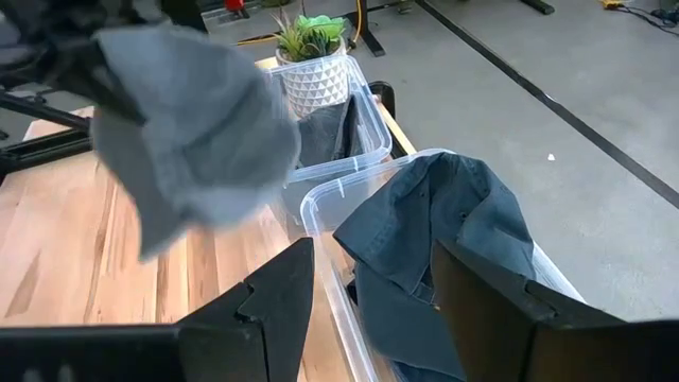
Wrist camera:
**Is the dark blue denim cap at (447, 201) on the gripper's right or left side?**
For the dark blue denim cap at (447, 201), it's right.

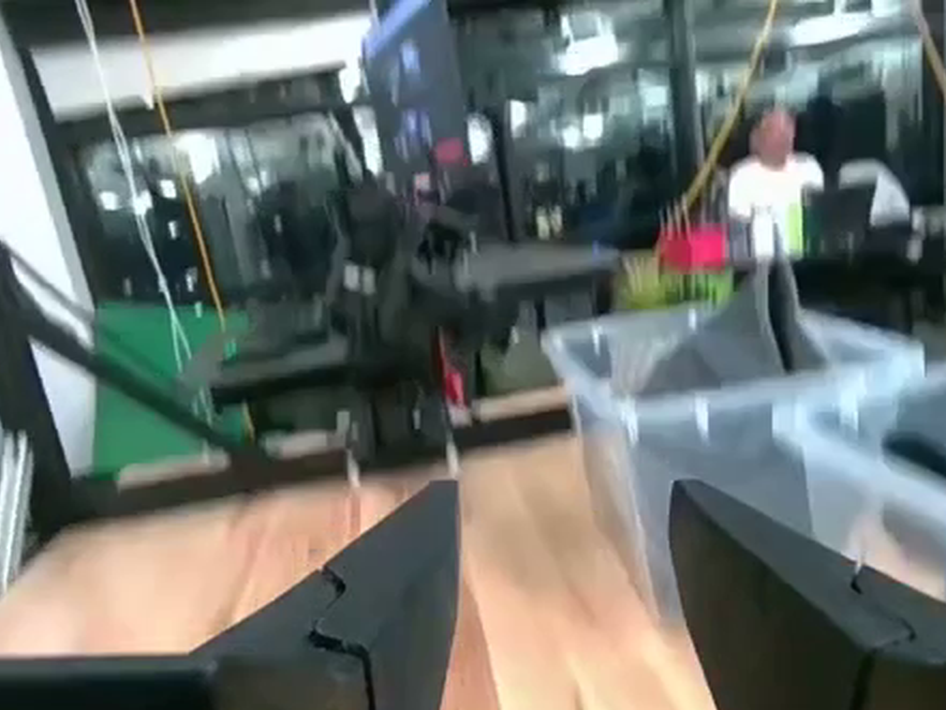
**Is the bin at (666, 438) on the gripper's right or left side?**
For the bin at (666, 438), it's right.

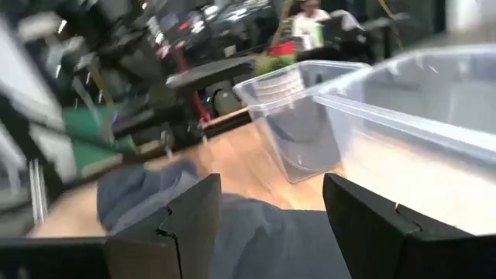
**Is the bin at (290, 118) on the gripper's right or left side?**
For the bin at (290, 118), it's right.

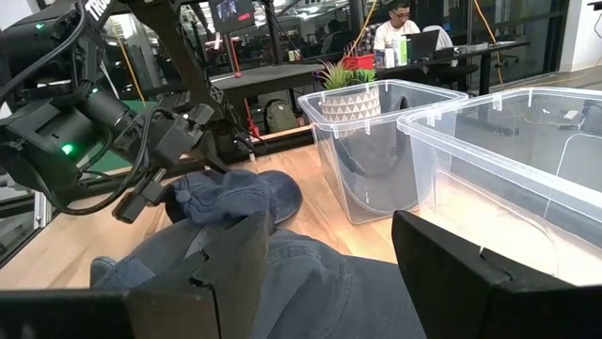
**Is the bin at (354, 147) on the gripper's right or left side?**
For the bin at (354, 147), it's right.

